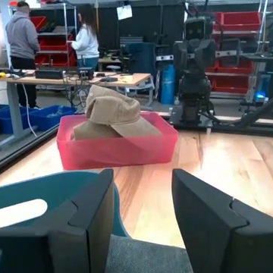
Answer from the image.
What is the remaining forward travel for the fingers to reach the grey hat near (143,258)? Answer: Approximately 0.070 m.
